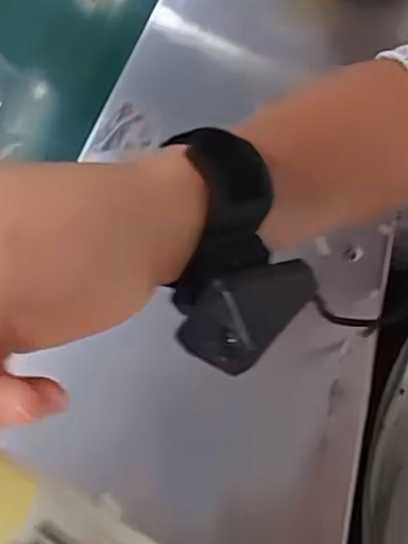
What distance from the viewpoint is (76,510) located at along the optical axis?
20.3 cm

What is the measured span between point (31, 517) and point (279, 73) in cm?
70.8

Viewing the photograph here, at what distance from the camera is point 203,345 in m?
0.236

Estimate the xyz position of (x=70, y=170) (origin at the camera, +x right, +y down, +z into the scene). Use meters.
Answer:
(-0.048, -0.037, 0.221)

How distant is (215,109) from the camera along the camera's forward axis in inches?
34.29

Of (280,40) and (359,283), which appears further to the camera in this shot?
(280,40)

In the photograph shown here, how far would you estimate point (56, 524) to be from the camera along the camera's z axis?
19.6 cm

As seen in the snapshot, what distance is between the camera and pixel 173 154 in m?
0.246

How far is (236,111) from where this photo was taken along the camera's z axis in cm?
87.7

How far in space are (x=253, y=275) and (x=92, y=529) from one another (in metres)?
0.104

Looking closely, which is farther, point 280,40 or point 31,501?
point 280,40

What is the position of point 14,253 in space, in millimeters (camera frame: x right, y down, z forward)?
(-55, -6, 182)

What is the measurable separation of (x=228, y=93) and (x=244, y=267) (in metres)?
0.637

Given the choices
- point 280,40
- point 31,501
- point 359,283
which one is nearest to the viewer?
point 31,501

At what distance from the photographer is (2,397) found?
0.609 ft

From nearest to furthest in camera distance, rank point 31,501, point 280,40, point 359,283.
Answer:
point 31,501 < point 359,283 < point 280,40

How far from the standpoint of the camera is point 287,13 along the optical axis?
696 millimetres

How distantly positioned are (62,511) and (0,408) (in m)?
0.039

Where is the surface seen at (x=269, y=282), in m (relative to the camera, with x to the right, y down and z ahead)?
(0.027, 0.004, 0.257)

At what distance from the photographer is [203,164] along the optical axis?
246mm

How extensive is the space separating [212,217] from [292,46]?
0.573 meters

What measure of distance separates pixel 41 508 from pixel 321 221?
184 mm

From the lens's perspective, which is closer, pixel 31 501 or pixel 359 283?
pixel 31 501
